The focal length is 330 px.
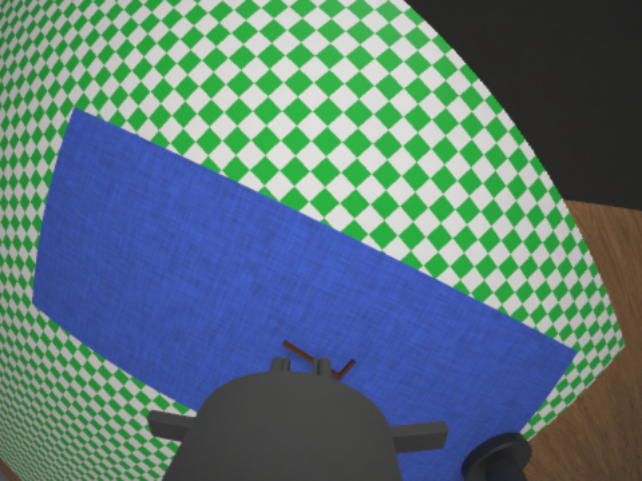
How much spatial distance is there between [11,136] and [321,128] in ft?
1.171

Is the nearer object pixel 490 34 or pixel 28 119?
pixel 28 119

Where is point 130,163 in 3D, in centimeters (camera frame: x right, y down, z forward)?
(-16.6, -6.7, 24.8)

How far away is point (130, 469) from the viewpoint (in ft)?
1.049

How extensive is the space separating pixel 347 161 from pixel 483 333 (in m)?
0.197

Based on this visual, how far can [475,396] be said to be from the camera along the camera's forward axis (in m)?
0.282

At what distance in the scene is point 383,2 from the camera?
0.721 feet

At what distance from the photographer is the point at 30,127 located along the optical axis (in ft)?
0.793

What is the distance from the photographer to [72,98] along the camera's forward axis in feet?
0.777

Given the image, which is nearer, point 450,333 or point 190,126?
point 190,126

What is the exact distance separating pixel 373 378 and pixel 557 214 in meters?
0.228

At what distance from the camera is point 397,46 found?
0.227 m

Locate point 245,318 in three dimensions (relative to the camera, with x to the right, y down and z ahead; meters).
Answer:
(-0.065, 0.067, 0.270)

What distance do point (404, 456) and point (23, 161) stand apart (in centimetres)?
53.1

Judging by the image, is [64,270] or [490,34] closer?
[64,270]

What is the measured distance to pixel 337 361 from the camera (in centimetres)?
27.5

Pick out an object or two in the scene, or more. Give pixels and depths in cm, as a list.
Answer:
- hex key (309,358): 27.0 cm

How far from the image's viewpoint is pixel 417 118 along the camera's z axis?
0.238 meters
